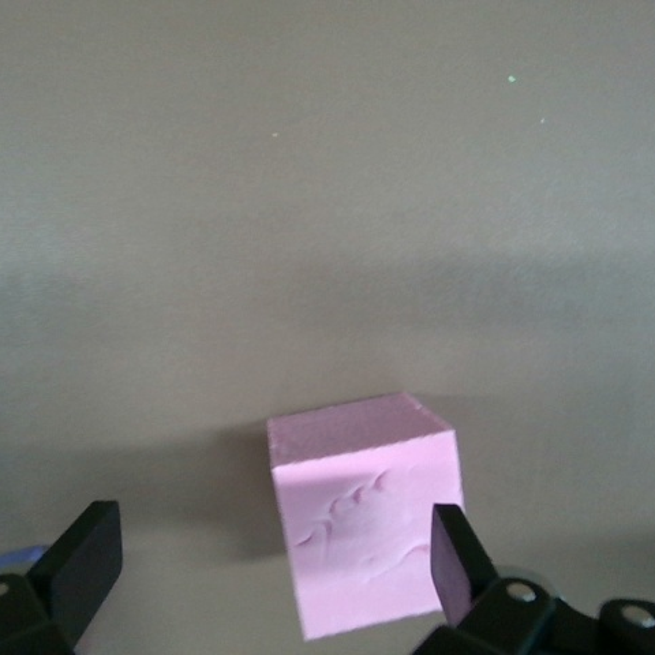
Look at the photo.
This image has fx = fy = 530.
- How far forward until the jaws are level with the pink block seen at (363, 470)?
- 0.008 meters
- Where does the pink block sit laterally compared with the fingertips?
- right: 0.028 meters
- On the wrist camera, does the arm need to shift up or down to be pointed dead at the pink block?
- up
